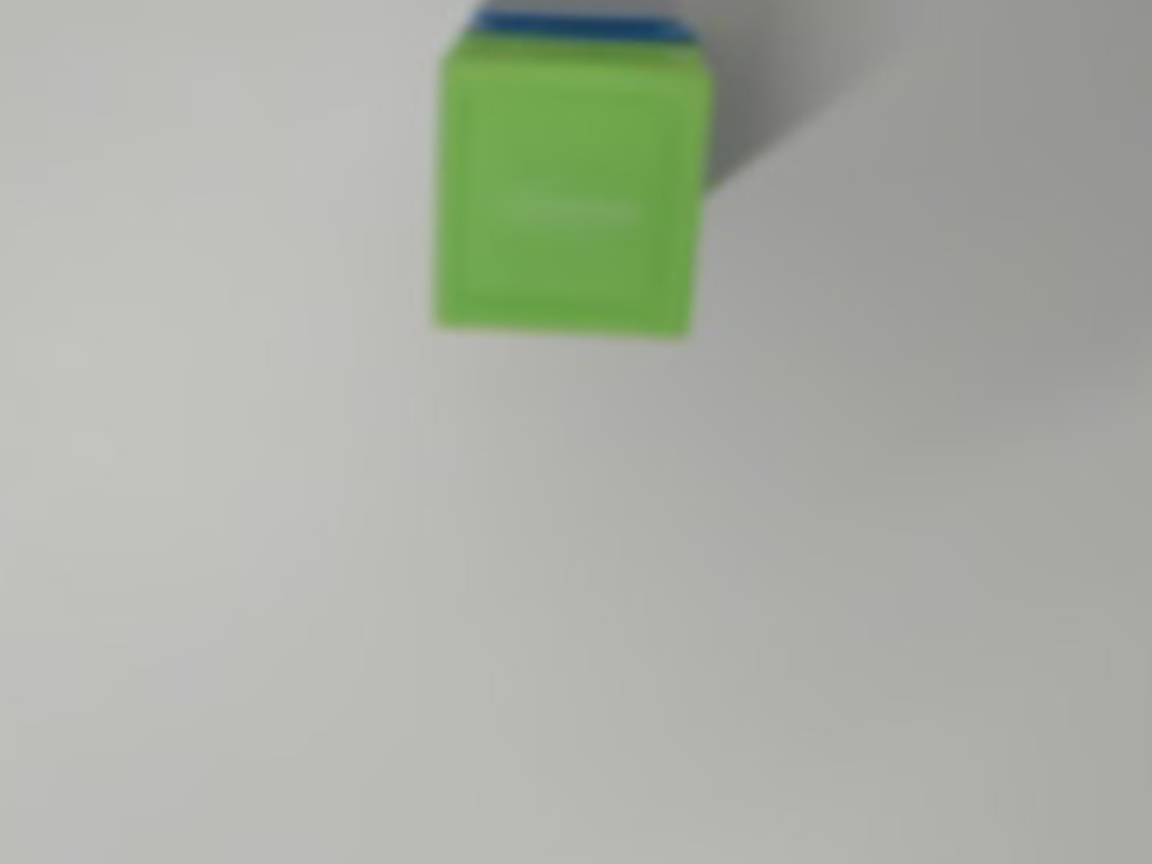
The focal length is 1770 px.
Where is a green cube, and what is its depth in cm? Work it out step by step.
Location: (572, 134)
Edges: (443, 172), (702, 181)
Size in the image = sqrt((702 - 443)^2 + (181 - 172)^2) = 259 px
Physical size ≈ 5.2 cm
Distance = focal length * physical size / size in the image = 1770 * 5.2 / 259 = 35.5 cm
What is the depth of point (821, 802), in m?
0.517
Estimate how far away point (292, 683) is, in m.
0.507
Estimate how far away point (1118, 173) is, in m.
0.460
